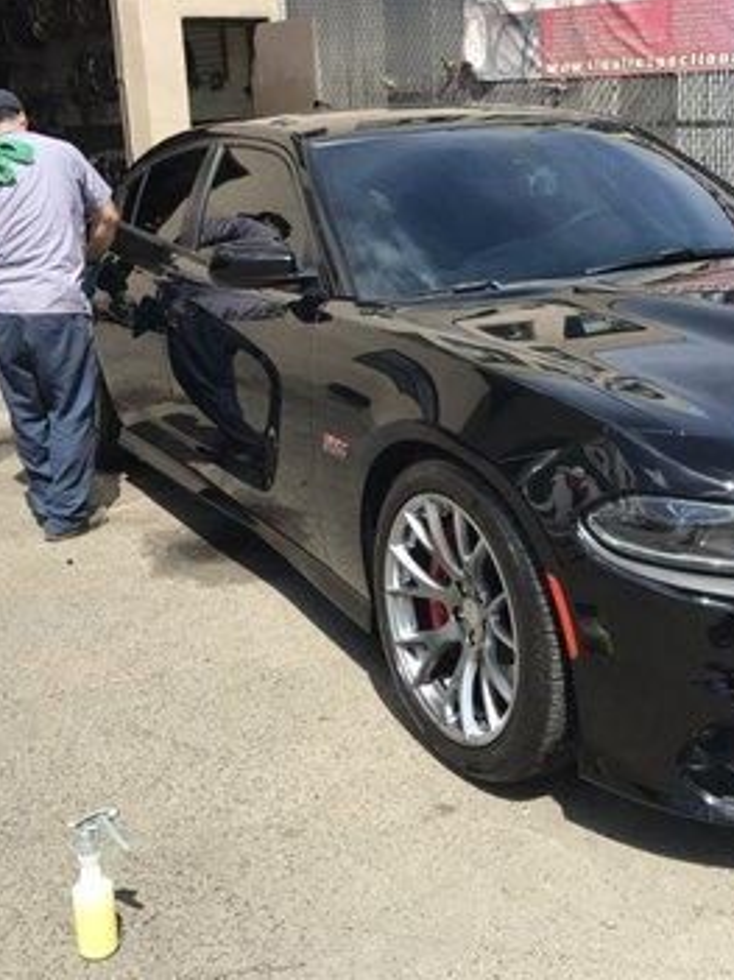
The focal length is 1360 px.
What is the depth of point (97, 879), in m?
2.76
